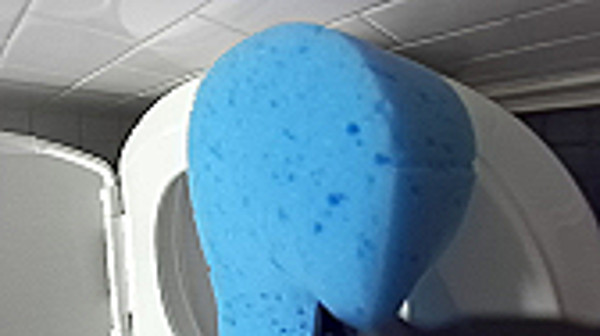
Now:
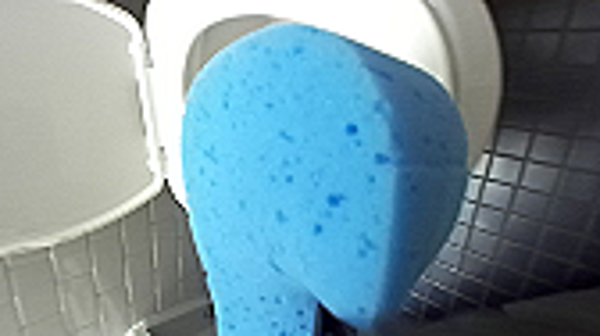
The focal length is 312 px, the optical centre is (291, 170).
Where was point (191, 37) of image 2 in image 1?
[162, 185]
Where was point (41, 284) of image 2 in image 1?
out of view
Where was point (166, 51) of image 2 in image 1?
[139, 199]
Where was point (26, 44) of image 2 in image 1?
out of view
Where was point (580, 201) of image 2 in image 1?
out of view
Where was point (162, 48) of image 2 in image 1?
[136, 195]
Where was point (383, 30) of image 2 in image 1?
hidden
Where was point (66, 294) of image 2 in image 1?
out of view
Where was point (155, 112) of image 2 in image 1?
[124, 268]
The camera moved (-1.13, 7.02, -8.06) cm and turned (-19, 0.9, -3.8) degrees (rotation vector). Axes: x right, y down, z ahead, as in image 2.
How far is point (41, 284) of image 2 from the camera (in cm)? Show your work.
Same point in image 1: out of view, so can't triangulate
Depth by eye ≈ 69.8 cm
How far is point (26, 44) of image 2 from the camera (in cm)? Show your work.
Same point in image 1: out of view, so can't triangulate
Depth by eye ≈ 42.4 cm
